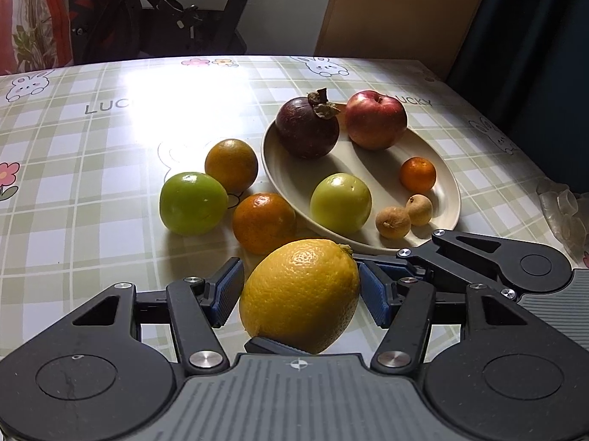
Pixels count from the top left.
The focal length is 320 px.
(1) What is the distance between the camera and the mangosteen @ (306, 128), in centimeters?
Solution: Maybe 27.0 cm.
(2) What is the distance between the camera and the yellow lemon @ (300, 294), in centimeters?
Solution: Maybe 12.2 cm.
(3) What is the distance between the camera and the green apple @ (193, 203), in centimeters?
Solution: Maybe 19.9 cm.
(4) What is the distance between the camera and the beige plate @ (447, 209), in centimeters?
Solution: Maybe 28.2 cm.
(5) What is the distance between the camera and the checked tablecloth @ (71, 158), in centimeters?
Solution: Maybe 24.4 cm.
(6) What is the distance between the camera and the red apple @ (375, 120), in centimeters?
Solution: Maybe 29.9 cm.
